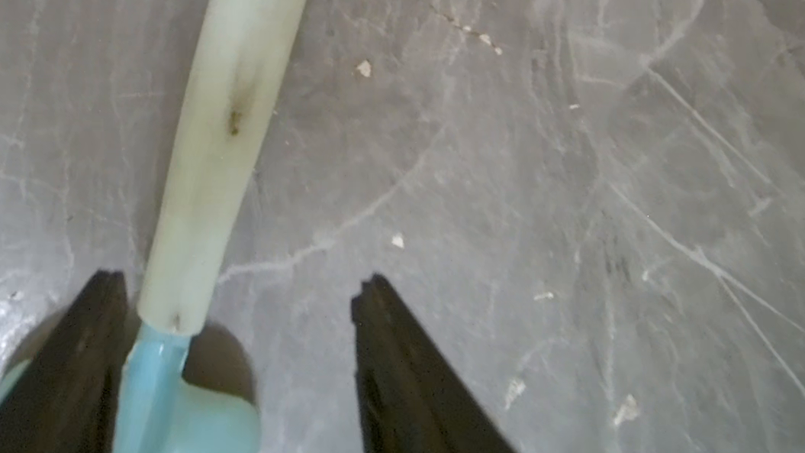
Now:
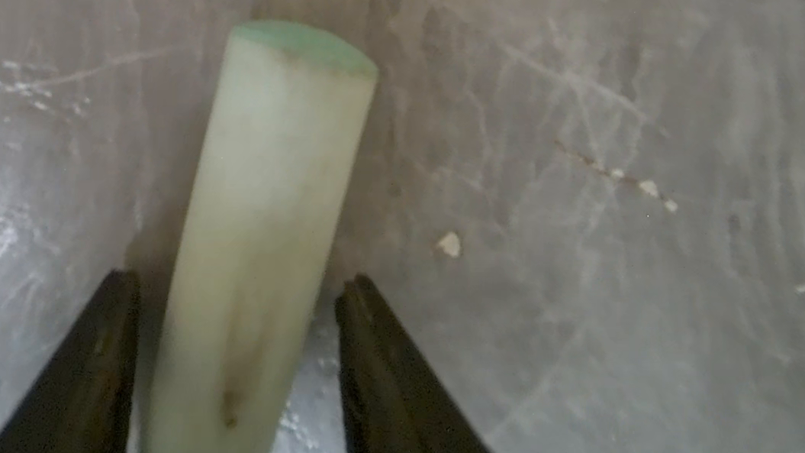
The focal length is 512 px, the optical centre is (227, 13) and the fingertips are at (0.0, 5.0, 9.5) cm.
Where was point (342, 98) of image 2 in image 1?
out of view
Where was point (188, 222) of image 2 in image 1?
[207, 16]
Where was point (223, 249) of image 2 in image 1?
[231, 26]
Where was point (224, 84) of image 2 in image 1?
out of view
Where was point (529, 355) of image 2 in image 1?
[412, 143]
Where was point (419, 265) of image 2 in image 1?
[344, 81]
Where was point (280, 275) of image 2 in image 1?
[266, 42]
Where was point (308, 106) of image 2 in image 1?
out of view
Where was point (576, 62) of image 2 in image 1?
out of view
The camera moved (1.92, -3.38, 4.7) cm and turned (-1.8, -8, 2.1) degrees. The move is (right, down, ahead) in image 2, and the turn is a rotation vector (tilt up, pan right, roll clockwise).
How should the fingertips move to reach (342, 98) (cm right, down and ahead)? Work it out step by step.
Match in image 1: out of view, so can't triangulate
Depth ≈ 7.8 cm
Right of the camera = (x - centre x) × depth / focal length = (342 - 227) × 7.8 / 512 = 1.8 cm
Down from the camera = (y - centre y) × depth / focal length = (98 - 13) × 7.8 / 512 = 1.3 cm
From the fingertips = (right, down, depth) - fingertips = (1.8, 1.3, 7.8) - (0.0, 5.0, 9.5) = (1.8, -3.7, -1.7) cm
Between the fingers? no
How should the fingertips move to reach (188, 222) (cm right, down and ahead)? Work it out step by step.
Match in image 1: (207, 16)
Lens distortion: small
With the camera's turn undone = (207, 16) rotated by (1.8, 8, -2.1) degrees = (278, -1)
Shift in y = -1 - 222 = -223 px
Pixels from centre = -1 - 13 = -14 px
Depth = (focal length × move down - pixels from centre × move ahead) / shift = (512 × (-3.38) - (-14) × 4.7) / (-223) = (-1730.56 - (-65.8)) / (-223) = -1664.76 / (-223) = 7.5 cm
Right of the camera ≈ -0.6 cm
Down from the camera ≈ 2.8 cm
From the fingertips = (right, down, depth) - fingertips = (-0.6, 2.8, 7.5) - (0.0, 5.0, 9.5) = (-0.6, -2.2, -2.0) cm
Between the fingers? no
